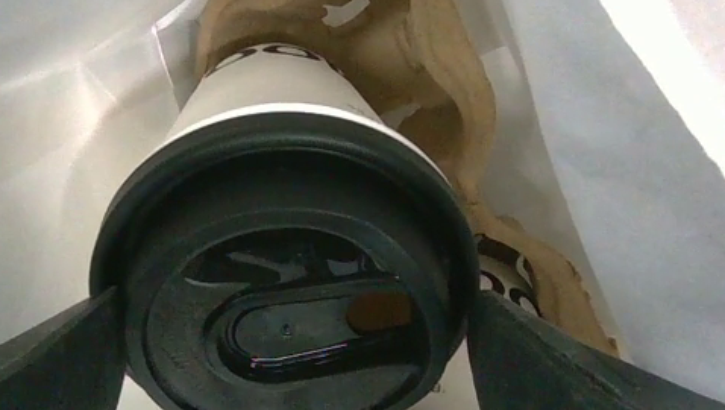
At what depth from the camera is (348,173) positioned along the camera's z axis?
0.127 meters

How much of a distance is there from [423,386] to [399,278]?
0.029 meters

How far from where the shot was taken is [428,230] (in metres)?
0.134

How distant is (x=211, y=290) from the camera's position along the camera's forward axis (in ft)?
0.418

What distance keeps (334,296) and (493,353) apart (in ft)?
0.106

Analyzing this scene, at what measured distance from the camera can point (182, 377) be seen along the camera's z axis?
135 mm

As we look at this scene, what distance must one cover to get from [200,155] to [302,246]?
1.04 inches

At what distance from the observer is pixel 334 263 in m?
0.131

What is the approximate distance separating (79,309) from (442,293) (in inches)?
2.76

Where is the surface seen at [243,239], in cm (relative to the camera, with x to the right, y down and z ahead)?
(-2.3, 0.7, 12.5)

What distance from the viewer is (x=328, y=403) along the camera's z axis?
0.473ft

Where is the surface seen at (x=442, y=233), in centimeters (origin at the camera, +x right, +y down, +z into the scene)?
(1.6, 0.6, 13.6)

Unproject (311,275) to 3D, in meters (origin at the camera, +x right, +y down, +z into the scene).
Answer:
(-0.011, 0.014, 0.131)

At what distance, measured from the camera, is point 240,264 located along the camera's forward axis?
0.127 metres

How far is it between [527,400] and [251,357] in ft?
0.200

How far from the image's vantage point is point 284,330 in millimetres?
137

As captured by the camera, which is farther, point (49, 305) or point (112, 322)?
point (49, 305)

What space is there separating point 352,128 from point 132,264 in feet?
0.166

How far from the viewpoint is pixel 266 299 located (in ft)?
0.425
